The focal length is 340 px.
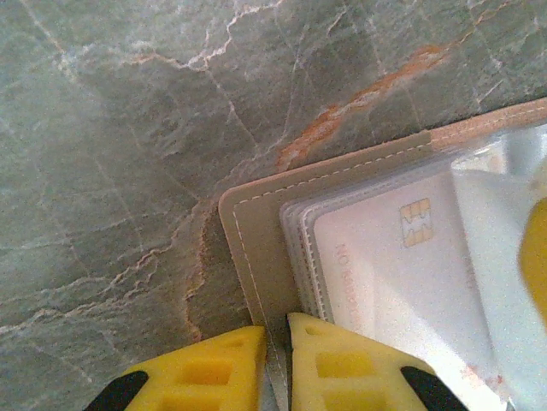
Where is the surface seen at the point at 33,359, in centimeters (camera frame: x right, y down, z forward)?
(-5.7, 3.7, 8.0)

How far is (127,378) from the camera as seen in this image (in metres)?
0.06

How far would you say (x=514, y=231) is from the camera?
0.10 m

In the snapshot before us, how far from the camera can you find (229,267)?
3.45 inches

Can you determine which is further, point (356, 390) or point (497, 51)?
point (497, 51)

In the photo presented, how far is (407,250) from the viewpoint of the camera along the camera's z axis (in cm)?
8.6

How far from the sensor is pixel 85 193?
0.07 meters

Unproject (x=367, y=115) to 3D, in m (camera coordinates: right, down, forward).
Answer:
(0.025, -0.024, 0.087)

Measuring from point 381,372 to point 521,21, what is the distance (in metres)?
0.10

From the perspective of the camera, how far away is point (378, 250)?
0.274 feet

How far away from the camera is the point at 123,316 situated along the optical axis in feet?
0.27

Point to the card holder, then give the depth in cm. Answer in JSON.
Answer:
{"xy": [256, 248], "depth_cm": 8.6}

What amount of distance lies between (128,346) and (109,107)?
0.193 ft

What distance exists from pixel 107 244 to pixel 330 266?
2.09 inches

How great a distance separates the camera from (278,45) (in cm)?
7.7

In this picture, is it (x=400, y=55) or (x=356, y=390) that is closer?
(x=356, y=390)

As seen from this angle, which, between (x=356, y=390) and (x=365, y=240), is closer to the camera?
(x=356, y=390)

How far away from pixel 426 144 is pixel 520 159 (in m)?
0.03
